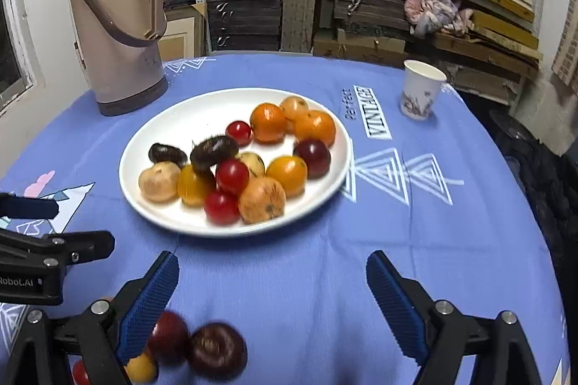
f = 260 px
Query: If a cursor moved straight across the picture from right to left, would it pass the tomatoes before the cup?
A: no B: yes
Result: A
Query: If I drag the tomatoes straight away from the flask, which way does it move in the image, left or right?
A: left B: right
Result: B
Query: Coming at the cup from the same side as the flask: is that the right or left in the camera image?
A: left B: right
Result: A
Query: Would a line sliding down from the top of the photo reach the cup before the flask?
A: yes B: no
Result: B
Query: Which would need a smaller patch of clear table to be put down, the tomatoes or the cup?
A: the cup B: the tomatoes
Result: B
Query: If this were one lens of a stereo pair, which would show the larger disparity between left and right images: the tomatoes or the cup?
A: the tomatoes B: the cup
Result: A
